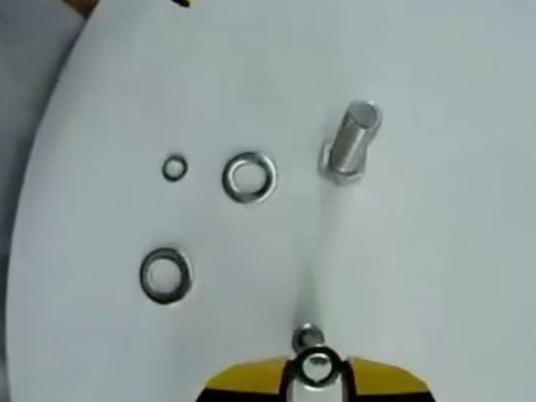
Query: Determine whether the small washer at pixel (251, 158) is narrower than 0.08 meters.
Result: yes
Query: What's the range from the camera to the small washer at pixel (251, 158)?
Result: 0.216 meters
